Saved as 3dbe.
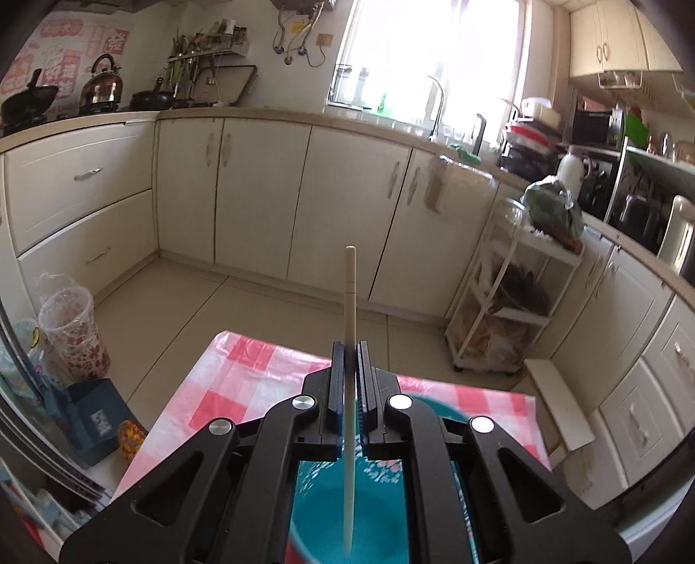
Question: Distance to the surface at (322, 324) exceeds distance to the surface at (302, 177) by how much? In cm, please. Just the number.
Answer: 15

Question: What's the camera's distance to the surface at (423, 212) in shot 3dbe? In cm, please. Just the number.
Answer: 97

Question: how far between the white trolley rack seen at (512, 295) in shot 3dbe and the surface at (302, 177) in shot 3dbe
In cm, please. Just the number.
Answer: 92

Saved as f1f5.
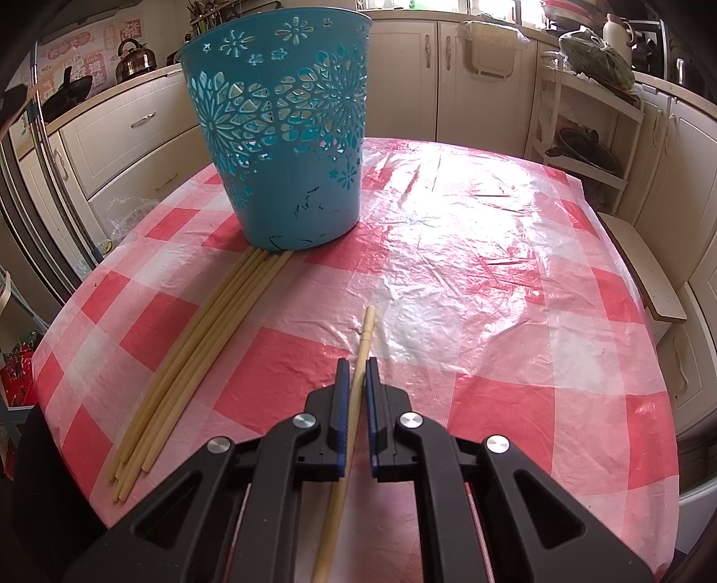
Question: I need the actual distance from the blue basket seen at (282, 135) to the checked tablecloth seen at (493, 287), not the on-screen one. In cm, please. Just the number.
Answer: 16

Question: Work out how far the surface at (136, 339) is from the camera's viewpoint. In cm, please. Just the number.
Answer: 15

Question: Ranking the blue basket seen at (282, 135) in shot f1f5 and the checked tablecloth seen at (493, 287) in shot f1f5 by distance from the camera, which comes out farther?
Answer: checked tablecloth

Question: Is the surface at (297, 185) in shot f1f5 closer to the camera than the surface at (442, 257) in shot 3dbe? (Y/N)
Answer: Y

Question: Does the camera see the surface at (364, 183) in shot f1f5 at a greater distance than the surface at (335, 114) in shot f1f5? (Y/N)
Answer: Y

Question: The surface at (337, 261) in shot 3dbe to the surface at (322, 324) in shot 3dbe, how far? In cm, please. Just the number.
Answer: 27

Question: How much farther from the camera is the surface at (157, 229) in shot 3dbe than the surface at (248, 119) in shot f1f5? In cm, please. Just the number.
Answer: 100

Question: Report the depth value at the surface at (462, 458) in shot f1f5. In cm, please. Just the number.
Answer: 7

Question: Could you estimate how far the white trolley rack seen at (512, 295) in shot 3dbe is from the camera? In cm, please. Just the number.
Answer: 89

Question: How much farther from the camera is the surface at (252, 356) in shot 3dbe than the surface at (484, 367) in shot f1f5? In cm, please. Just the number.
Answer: 22

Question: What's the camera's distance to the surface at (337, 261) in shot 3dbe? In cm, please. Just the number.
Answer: 112

